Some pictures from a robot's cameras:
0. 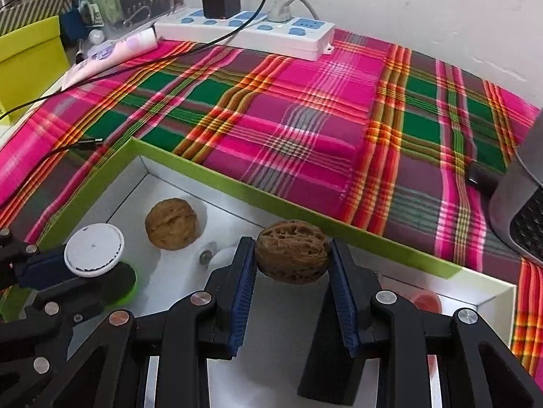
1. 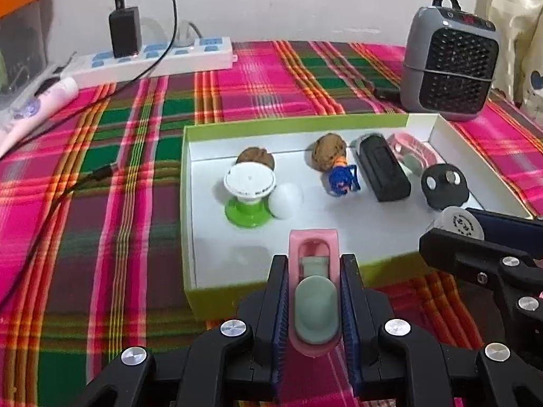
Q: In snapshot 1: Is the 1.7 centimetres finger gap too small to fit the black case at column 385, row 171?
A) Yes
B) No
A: A
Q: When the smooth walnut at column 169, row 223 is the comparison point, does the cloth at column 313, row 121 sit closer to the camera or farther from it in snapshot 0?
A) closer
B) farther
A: B
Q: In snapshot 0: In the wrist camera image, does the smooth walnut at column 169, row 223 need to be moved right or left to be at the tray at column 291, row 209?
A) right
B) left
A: A
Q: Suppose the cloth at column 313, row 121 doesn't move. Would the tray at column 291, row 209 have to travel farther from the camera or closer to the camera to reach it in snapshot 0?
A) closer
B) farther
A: B
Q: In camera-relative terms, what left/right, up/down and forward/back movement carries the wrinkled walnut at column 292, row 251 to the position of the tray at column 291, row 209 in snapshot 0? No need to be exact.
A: left 0 centimetres, up 1 centimetre, forward 3 centimetres
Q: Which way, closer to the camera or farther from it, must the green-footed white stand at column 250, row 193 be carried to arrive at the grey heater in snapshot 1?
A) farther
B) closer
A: A
